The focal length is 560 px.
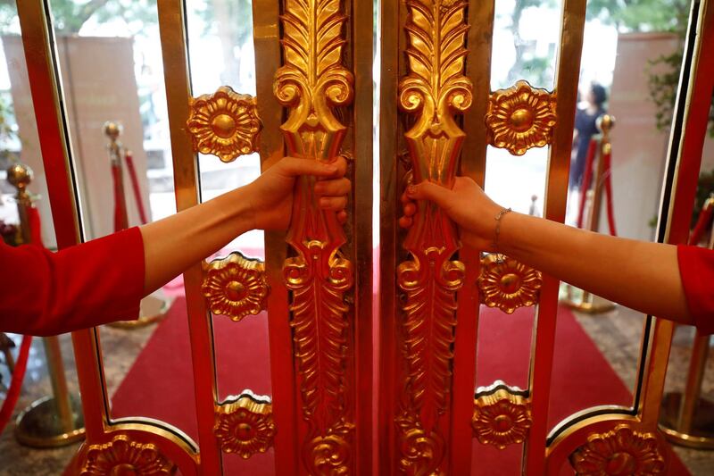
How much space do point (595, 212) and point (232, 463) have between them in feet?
7.02

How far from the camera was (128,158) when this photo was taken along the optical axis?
2.64 m

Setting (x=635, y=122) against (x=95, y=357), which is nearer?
(x=95, y=357)

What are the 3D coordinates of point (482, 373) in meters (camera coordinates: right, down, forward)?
(0.24, 0.26, 1.05)

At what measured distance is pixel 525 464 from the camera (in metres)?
1.05

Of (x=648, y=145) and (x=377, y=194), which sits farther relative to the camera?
(x=648, y=145)

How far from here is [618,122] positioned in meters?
3.20

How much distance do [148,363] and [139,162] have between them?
1972 mm

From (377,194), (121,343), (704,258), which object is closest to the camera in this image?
(704,258)

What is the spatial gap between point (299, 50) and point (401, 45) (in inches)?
6.0

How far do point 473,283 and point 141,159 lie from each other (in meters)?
2.61

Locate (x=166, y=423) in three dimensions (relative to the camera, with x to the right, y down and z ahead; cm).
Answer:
(-36, 35, 106)

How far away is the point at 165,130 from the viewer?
108 centimetres

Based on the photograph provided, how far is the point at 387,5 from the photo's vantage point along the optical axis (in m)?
0.80

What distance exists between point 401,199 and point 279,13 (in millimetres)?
333

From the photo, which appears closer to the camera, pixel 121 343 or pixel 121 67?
pixel 121 343

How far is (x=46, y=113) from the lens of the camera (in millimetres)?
871

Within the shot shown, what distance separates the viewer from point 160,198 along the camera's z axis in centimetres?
224

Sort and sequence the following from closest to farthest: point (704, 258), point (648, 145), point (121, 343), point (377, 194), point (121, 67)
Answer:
1. point (704, 258)
2. point (377, 194)
3. point (121, 343)
4. point (121, 67)
5. point (648, 145)

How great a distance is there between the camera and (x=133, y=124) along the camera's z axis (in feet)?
9.54

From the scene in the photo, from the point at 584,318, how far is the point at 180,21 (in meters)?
1.51

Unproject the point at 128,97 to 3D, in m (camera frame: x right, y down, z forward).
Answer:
(-1.14, -0.70, 2.77)

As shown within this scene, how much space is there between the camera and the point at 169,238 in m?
0.83
